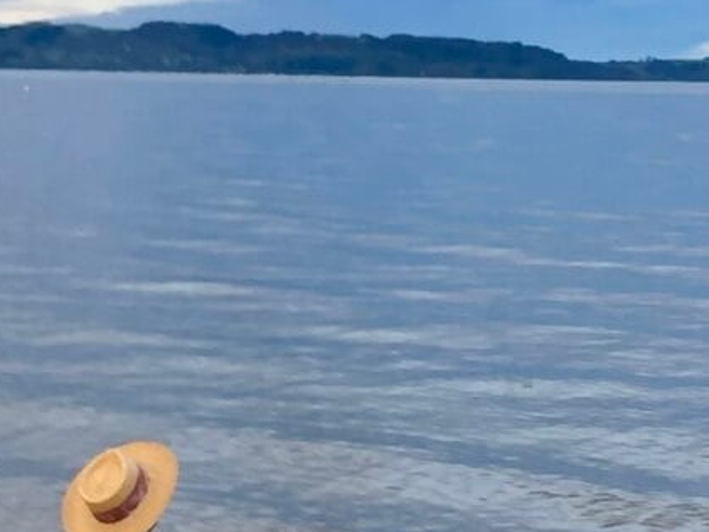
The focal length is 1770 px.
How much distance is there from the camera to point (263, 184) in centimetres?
6108

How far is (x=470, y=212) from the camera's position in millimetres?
49649

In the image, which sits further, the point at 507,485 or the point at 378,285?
the point at 378,285

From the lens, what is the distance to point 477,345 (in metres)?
26.6

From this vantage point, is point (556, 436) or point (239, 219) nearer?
point (556, 436)

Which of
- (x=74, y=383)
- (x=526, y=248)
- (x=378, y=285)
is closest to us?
(x=74, y=383)

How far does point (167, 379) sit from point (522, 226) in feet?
75.3

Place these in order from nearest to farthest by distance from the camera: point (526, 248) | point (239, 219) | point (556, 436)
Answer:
point (556, 436)
point (526, 248)
point (239, 219)

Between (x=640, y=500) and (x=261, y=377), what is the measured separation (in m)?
8.30

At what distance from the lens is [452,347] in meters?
26.4

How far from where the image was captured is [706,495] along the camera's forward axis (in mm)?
17120

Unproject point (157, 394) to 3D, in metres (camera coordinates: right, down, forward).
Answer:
(-2.48, 1.64, 22.83)

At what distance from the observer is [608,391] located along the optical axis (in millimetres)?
22711

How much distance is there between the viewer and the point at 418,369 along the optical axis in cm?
2458

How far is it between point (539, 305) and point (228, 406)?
10.00 metres

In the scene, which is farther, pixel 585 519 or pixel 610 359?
pixel 610 359

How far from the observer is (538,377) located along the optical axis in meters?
23.7

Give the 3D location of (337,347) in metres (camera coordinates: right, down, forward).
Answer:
(-0.24, 1.22, 26.58)

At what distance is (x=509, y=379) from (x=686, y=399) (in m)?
2.64

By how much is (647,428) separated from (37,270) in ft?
62.2

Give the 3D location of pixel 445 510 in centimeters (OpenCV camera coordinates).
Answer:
(86, 233, 1676)

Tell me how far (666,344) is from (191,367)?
7.15 metres

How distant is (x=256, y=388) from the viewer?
23352mm
